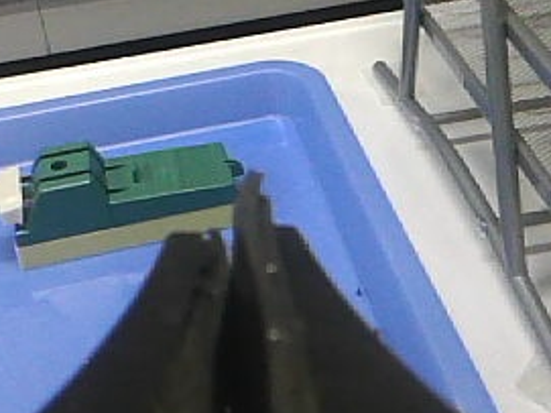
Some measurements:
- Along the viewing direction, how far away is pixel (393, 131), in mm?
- approx. 607 millimetres
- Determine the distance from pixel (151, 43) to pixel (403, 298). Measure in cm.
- approx. 33.2 centimetres
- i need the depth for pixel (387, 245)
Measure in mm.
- approx. 479 millimetres
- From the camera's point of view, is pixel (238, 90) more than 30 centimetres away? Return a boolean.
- true
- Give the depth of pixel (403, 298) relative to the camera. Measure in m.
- approx. 0.455 metres
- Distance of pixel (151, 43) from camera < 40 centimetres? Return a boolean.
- false
